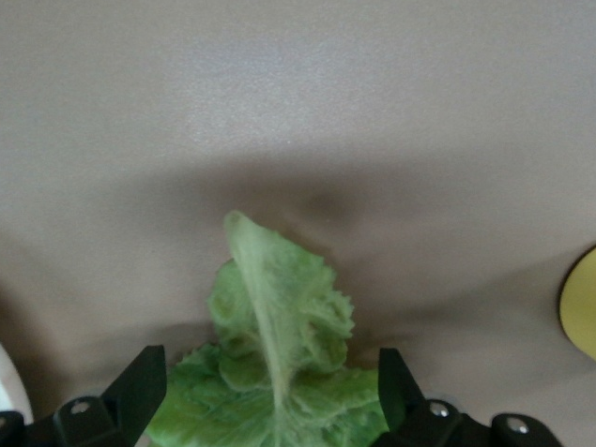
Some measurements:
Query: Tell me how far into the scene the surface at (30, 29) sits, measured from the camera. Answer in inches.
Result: ~5.6 in
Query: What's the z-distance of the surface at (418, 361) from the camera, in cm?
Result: ~17.3 cm
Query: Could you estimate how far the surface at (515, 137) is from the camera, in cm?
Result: ~15.2 cm
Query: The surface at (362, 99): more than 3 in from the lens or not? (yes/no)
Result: yes
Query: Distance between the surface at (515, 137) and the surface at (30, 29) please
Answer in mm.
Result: ~202 mm
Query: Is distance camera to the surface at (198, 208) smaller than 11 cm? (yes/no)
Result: no
